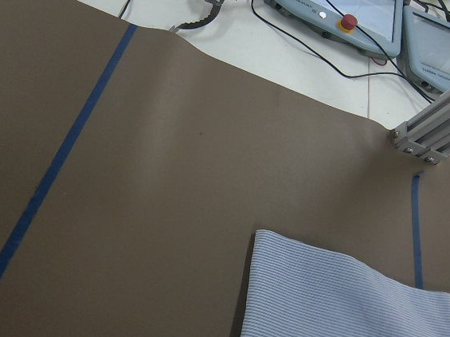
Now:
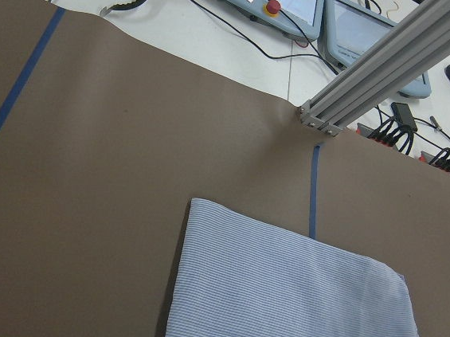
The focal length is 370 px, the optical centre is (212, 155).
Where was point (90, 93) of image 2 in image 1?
[163, 114]
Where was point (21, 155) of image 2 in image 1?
[91, 182]
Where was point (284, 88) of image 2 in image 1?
[363, 110]
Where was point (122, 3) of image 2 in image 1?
[190, 22]
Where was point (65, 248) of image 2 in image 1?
[136, 291]
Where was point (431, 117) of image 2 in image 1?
out of view
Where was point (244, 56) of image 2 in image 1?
[318, 75]
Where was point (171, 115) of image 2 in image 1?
[250, 139]
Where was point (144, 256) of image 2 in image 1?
[224, 303]
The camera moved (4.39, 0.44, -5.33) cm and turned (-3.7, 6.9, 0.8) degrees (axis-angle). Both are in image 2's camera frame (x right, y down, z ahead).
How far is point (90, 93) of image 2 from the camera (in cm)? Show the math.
Same point in image 1: (163, 114)
Lens distortion: small
Corrected for the turn = (163, 114) rotated by (3.7, -6.9, -0.8) degrees = (115, 89)
Disparity in x = 115 - 90 = 25 px
Pixels from centre = 115 - 212 = -97 px
Depth = (focal length * move right - pixels from centre * move ahead) / disparity = (370 * 4.39 - (-97) * (-5.33)) / 25 = (1624.3 - 517.01) / 25 = 1107.29 / 25 = 44.3 cm
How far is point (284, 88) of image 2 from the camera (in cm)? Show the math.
Same point in image 1: (363, 110)
Lens distortion: small
Corrected for the turn = (363, 110) rotated by (3.7, -6.9, -0.8) degrees = (314, 86)
Disparity in x = 314 - 284 = 30 px
Pixels from centre = 314 - 212 = 102 px
Depth = (focal length * move right - pixels from centre * move ahead) / disparity = (370 * 4.39 - 102 * (-5.33)) / 30 = (1624.3 - (-543.66)) / 30 = 2167.96 / 30 = 72.3 cm
